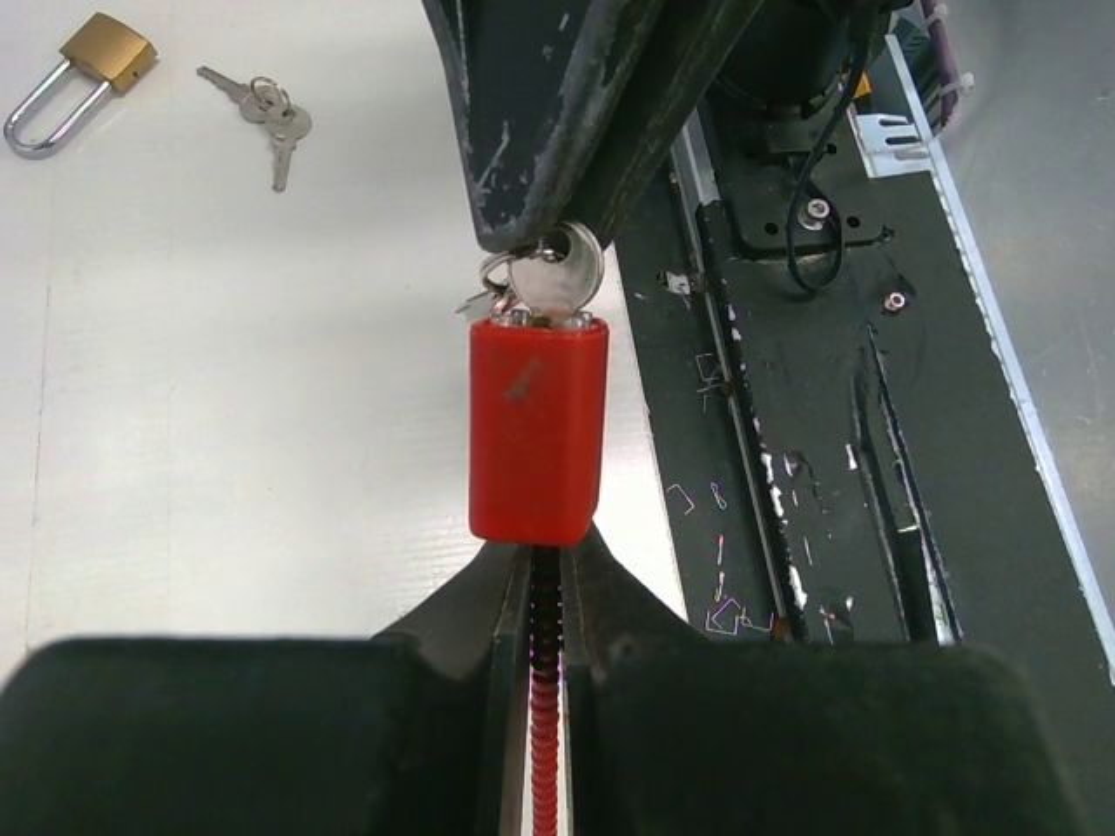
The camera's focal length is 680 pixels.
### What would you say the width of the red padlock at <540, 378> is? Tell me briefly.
To fit around the red padlock at <540, 378>, the fingers should spread 1.8 centimeters.

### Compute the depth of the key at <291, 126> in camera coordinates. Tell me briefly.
The key at <291, 126> appears at a camera distance of 30.6 centimeters.

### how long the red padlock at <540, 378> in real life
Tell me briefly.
The maximum extent of the red padlock at <540, 378> is roughly 3.0 centimeters.

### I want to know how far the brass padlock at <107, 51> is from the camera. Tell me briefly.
Looking through the camera, the brass padlock at <107, 51> is about 29.8 centimeters away.

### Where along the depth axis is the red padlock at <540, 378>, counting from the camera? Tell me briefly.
In camera coordinates, the red padlock at <540, 378> has a depth of 8.9 centimeters.

